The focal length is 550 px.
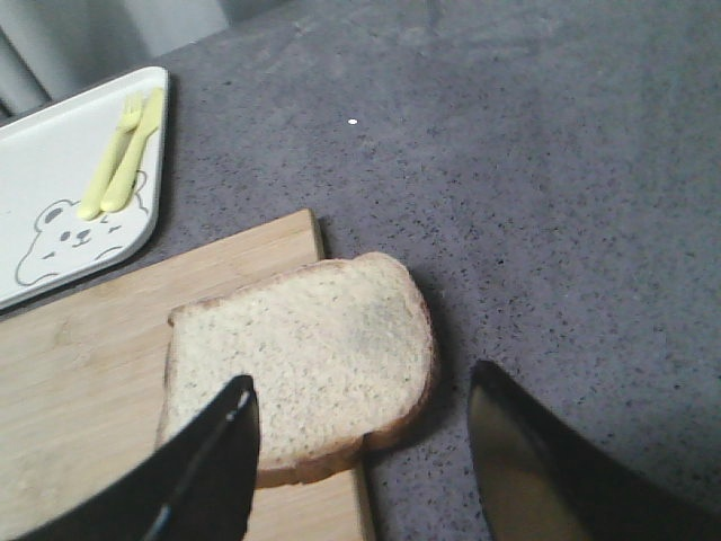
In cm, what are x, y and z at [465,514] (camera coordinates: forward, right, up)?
(22.8, 4.2, -10.5)

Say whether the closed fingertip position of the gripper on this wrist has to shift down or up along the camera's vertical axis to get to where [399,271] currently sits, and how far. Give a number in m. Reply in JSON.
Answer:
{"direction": "up", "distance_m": 0.026}

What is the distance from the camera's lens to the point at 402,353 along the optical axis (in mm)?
246

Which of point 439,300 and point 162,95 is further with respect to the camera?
point 162,95

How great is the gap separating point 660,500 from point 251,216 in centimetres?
34.5

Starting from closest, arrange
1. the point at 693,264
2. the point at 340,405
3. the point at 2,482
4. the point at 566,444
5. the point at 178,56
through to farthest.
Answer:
the point at 566,444, the point at 340,405, the point at 693,264, the point at 2,482, the point at 178,56

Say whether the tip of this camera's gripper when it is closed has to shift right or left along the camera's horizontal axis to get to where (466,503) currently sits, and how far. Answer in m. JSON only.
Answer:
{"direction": "right", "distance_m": 0.042}

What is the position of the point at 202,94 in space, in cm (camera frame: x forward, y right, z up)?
(52.7, -15.4, 15.6)

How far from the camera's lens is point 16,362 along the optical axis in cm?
34.7

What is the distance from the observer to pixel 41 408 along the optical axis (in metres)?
0.315

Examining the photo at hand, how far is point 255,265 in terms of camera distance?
0.332m

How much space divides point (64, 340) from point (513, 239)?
277 millimetres

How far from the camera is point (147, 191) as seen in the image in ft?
1.447

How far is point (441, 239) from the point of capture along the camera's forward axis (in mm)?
323

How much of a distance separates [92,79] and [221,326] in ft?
1.687

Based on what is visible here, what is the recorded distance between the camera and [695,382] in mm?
233

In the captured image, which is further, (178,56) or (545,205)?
(178,56)

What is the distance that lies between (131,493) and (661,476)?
211mm

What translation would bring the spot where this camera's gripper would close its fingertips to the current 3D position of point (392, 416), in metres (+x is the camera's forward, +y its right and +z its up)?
(0.112, 0.011, -0.034)

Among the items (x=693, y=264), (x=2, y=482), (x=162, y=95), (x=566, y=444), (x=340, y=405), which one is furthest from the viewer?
(x=162, y=95)

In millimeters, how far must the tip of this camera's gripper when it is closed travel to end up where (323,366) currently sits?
139

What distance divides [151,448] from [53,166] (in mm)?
359

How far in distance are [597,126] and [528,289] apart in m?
0.128

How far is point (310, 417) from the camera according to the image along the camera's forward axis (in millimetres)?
240

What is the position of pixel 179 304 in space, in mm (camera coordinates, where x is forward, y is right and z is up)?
(331, -110, -28)

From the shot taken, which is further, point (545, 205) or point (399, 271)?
point (545, 205)

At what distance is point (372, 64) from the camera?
1.526ft
